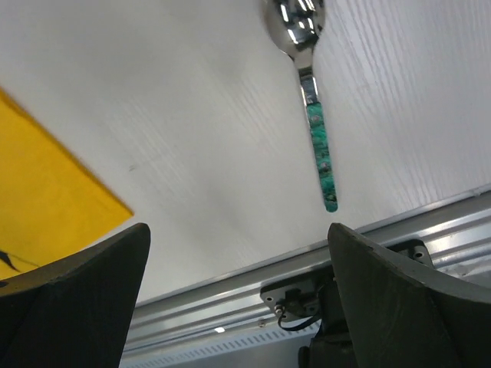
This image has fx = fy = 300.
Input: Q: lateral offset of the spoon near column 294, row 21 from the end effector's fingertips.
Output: 3.7 cm right
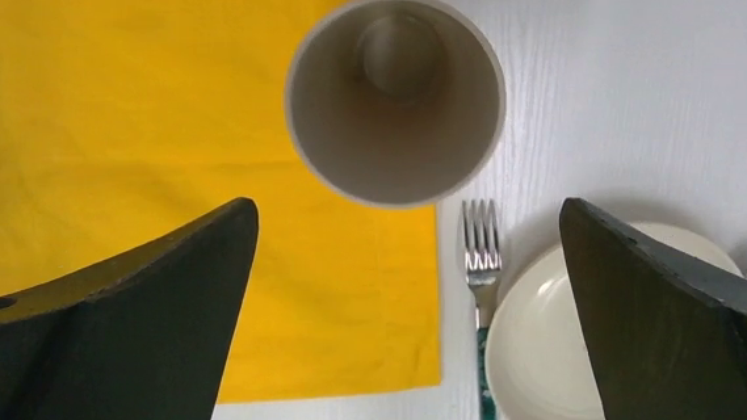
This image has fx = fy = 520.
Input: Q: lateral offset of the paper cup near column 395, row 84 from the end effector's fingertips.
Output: 1.1 cm left
